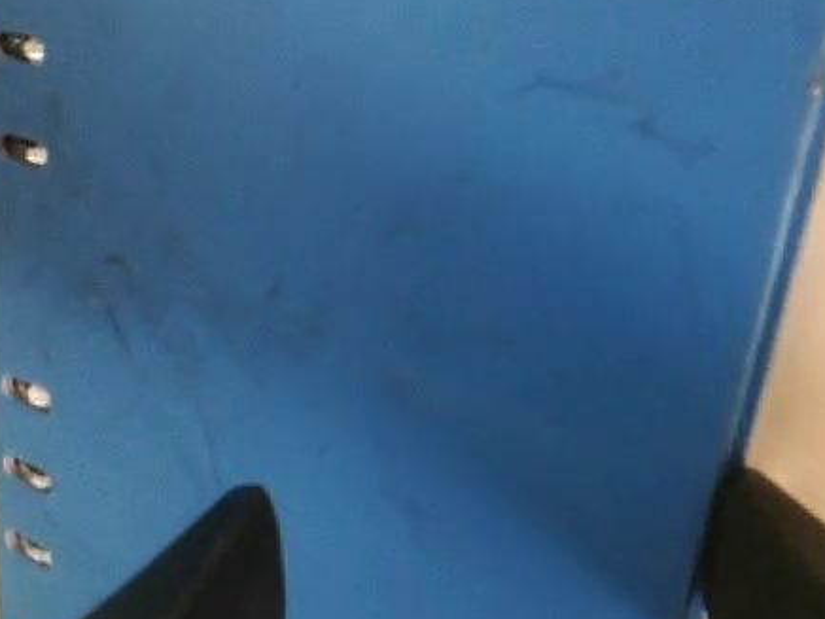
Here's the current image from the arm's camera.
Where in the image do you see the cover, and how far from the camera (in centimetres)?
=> (413,224), 12.3 centimetres
